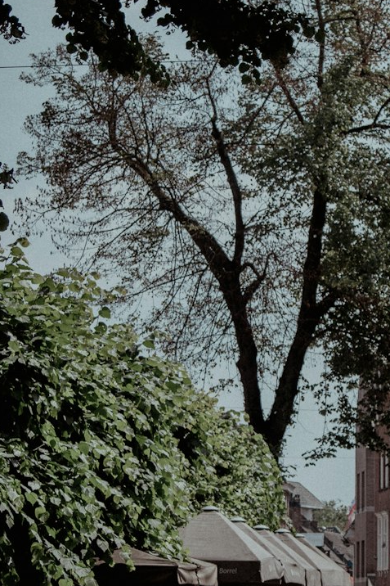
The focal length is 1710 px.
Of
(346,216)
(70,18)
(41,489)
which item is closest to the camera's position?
(70,18)

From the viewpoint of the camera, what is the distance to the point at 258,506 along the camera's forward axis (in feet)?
97.2

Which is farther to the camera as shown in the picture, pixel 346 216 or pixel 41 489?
pixel 346 216

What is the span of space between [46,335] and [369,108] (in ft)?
47.2

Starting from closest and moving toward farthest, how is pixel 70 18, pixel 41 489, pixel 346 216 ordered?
pixel 70 18 < pixel 41 489 < pixel 346 216

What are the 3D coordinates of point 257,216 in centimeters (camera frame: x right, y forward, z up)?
(110, 3041, 136)

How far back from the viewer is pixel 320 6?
30.4 meters

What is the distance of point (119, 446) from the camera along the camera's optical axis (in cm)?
1881

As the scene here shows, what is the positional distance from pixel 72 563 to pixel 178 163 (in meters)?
15.3

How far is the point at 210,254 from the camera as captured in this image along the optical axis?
30.8 m

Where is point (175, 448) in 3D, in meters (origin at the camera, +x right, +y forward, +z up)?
(-0.25, 21.53, -1.95)

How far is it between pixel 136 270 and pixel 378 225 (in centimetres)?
463

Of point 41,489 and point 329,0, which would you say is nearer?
point 41,489

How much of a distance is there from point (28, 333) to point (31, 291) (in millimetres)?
603

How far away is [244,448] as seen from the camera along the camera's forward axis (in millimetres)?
29066

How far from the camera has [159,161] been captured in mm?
30889

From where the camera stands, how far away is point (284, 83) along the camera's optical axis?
30244mm

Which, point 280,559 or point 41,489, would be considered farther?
point 280,559

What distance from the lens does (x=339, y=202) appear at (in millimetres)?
28805

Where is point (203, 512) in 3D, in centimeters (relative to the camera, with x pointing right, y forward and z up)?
(10, 2163, -279)

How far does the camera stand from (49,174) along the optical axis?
31152 millimetres

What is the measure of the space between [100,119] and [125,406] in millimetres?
11820

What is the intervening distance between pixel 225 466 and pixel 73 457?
11.7m
